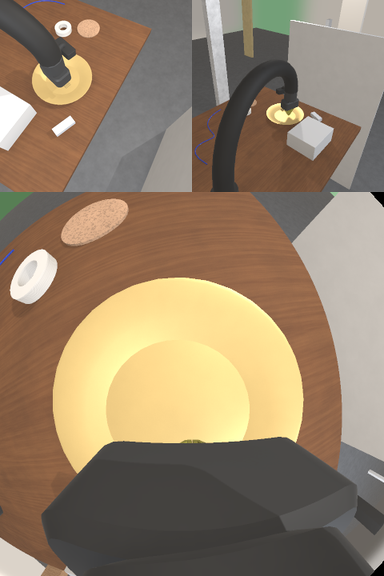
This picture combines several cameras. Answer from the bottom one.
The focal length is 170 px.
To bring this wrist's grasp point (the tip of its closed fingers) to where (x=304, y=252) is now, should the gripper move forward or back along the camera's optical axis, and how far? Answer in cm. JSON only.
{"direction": "forward", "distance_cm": 23.0}

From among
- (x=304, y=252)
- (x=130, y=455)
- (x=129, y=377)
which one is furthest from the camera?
(x=304, y=252)

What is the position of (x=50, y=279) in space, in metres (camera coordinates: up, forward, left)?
(0.107, 0.104, 0.138)

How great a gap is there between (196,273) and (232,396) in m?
0.104

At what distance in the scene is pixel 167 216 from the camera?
4.41 inches

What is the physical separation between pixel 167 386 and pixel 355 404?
59.1 centimetres

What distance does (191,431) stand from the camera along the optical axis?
4.88 inches

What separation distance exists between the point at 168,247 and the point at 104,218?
0.092 metres

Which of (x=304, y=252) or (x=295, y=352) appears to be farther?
(x=304, y=252)

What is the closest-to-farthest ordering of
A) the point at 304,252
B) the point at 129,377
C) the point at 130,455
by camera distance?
the point at 130,455 → the point at 129,377 → the point at 304,252

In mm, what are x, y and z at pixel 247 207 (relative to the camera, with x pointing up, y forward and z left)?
(211, 117, -74)

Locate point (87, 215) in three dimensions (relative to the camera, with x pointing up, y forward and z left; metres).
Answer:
(0.200, 0.098, 0.115)

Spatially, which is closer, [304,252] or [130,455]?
[130,455]

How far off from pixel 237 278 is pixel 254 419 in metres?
0.118

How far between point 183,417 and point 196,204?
0.740 feet

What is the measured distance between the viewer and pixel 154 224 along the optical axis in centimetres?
11.2

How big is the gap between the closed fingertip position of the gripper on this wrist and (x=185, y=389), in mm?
39

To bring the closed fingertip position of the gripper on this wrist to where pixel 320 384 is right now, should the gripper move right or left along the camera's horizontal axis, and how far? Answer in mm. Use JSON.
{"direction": "right", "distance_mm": 128}

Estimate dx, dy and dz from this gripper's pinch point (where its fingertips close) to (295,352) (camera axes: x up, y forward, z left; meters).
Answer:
(0.070, 0.015, -0.093)

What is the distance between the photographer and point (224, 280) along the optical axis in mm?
122

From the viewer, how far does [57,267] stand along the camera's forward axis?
0.347 ft

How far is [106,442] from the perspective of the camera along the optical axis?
0.117 m

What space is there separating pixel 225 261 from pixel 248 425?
0.461 ft

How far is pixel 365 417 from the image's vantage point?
1.044ft

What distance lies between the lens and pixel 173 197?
10.9 cm

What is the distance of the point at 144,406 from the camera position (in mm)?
120
